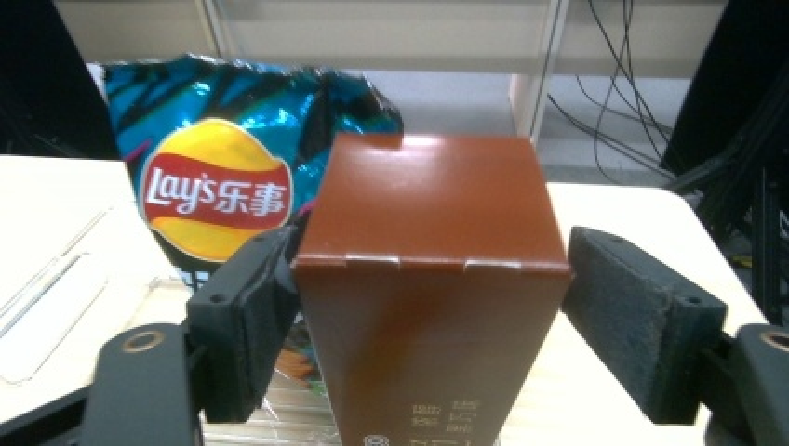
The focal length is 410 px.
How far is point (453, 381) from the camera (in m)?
0.09
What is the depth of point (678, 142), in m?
1.14
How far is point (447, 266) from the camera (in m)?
0.06
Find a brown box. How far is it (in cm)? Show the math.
Location: (434, 268)
Edge pixels: (300, 289), (564, 289)
Apparent span = 564 - 300 = 264 px
True span ≈ 4.4 cm
Depth = focal length × true span / apparent span = 410 × 4.4 / 264 = 6.8 cm
